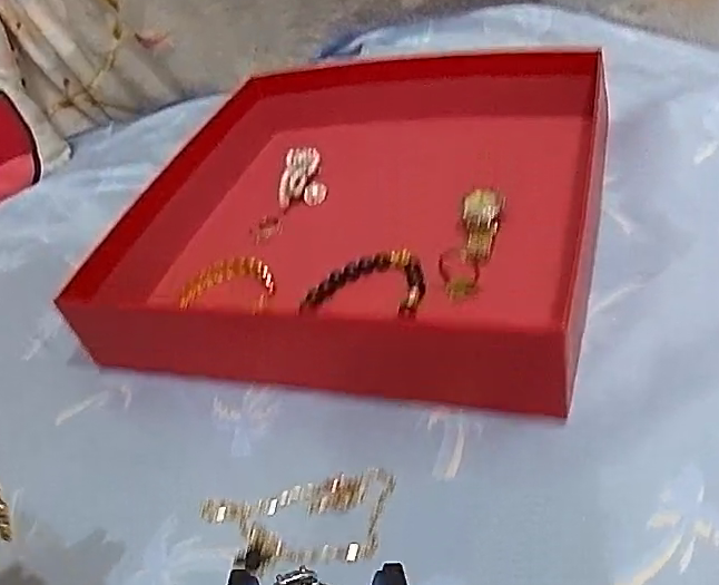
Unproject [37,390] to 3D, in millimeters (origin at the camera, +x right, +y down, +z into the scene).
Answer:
(-174, 48, 341)

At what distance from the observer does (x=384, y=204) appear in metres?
0.392

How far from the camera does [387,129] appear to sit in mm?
456

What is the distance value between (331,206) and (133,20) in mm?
326

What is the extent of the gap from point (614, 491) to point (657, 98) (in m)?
0.274

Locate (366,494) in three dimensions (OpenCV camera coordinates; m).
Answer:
(0.003, 0.072, 0.241)

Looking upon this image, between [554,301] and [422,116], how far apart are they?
0.201 m

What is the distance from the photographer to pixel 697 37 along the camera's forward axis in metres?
0.424

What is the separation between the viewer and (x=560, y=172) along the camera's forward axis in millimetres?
374

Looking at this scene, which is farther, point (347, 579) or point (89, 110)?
point (89, 110)

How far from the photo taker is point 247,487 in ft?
0.834

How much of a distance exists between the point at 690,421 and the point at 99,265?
291 mm

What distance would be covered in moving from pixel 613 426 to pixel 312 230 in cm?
20.8

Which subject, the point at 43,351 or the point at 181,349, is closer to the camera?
the point at 181,349

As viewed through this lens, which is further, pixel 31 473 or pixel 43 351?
pixel 43 351

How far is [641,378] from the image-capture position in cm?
25.9

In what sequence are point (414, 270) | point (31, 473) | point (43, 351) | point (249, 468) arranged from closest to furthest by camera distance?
1. point (249, 468)
2. point (31, 473)
3. point (414, 270)
4. point (43, 351)

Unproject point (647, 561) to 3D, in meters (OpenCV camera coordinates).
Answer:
(0.093, 0.081, 0.193)

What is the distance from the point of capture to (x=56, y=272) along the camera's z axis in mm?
456

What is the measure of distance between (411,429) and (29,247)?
1.239 ft

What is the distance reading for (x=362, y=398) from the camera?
28.3cm

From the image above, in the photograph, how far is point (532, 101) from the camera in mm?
419

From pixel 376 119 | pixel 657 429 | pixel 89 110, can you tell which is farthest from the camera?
pixel 89 110
